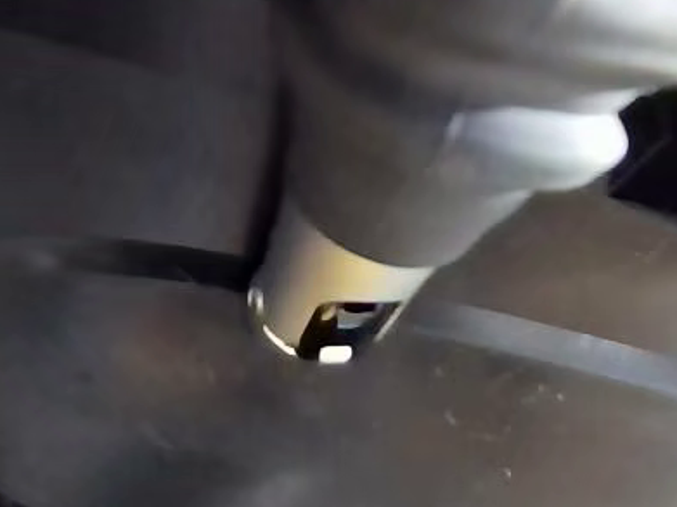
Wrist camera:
- the black oval plastic housing at pixel [255, 473] distance from viewpoint: 5.0 in.
- the surface at [303, 201] range from camera: 2.7 in.
- the surface at [14, 440] depth estimate: 4.7 in.
- distance the surface at [0, 99] to the black oval plastic housing at pixel [255, 473]: 4.0 in.
- depth at the surface at [0, 99]: 4.2 in.
- range to the surface at [7, 11]: 3.8 in.
